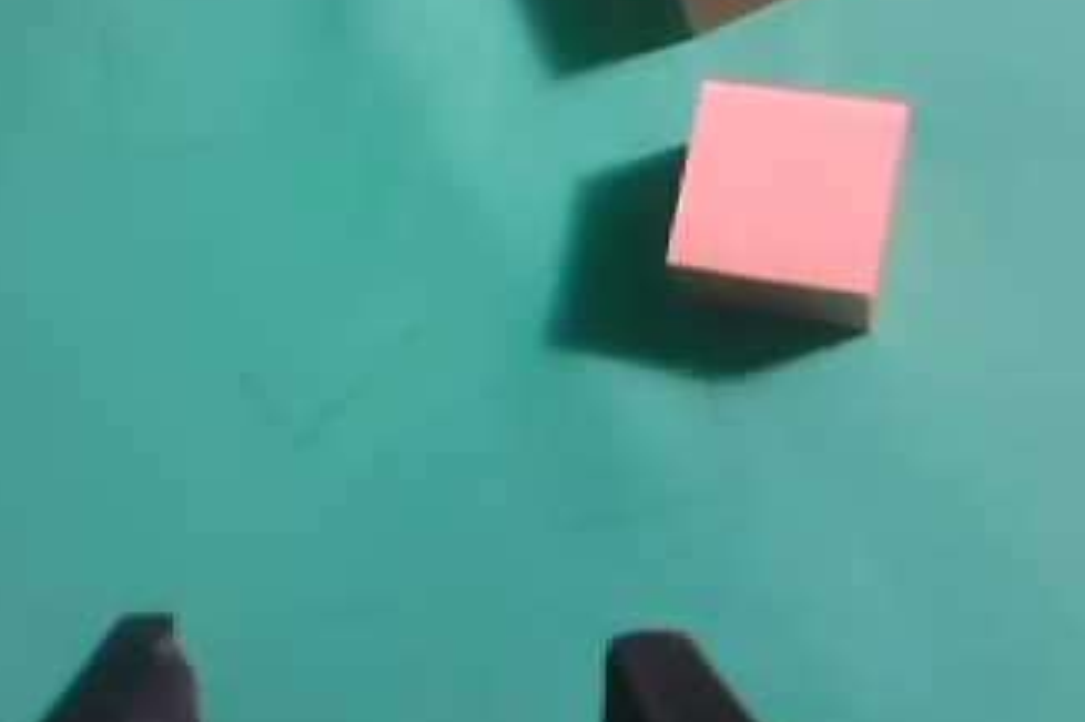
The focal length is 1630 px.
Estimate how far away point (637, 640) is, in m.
0.114
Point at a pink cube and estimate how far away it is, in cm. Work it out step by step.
Pixel: (787, 187)
Endpoints: (685, 180), (891, 217)
Apparent size = √((891 - 685)² + (217 - 180)²) = 209 px
Physical size ≈ 3.0 cm
Distance = focal length × physical size / apparent size = 1630 × 3.0 / 209 = 23.4 cm
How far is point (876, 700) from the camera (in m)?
0.246
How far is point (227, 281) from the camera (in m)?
0.288
